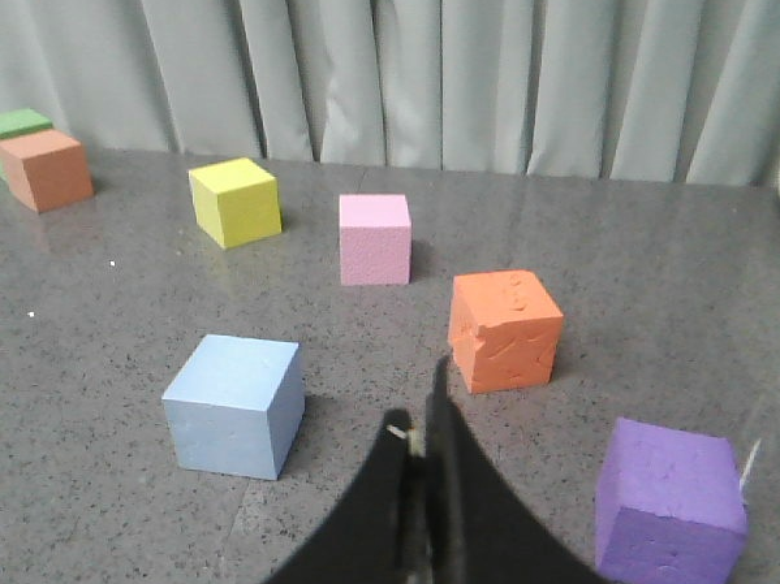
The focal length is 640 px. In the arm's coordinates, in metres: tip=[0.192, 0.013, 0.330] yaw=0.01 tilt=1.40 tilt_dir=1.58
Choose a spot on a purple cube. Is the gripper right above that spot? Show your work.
Purple cube: at (671, 523)
Going straight down, the gripper lands: below the image
Error right in the image ~ 0.115 m
Error up in the image ~ 0.119 m
Image right, in the arm's axes = (cos(yaw), sin(yaw)) = (cos(0.01), sin(0.01)) = (1.000, 0.010)
Image up, in the arm's axes = (-sin(yaw), cos(yaw)) = (-0.010, 1.000)
Move = error right * image right + error up * image up = 0.115 * (1.000, 0.010) + 0.119 * (-0.010, 1.000) = (0.114, 0.120) m
Target = tip + move = (0.192, 0.013) + (0.114, 0.120) = (0.306, 0.133) m
Distance to move = sqrt(0.114**2 + 0.120**2) = 0.166 m
Lined up (within 0.02 m)? 0.166 >= 0.02, so no
